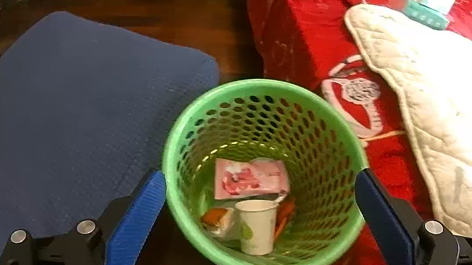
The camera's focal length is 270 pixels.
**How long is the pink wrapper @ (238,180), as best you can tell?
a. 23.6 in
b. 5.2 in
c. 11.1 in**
b. 5.2 in

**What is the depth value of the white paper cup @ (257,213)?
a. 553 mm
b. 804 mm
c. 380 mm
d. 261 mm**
c. 380 mm

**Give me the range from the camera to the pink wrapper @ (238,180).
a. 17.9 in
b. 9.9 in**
a. 17.9 in

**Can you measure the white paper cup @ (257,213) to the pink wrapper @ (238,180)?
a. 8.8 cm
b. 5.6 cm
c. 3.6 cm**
a. 8.8 cm

